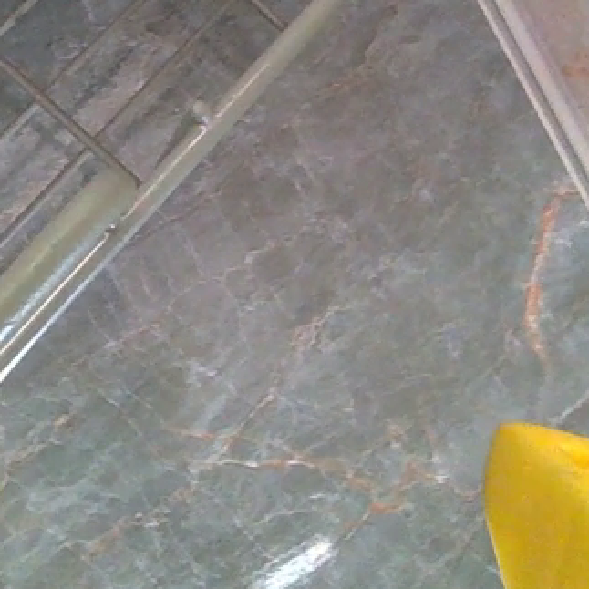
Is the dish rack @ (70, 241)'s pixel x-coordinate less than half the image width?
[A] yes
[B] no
[A]
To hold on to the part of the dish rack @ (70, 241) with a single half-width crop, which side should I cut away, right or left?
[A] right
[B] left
[A]
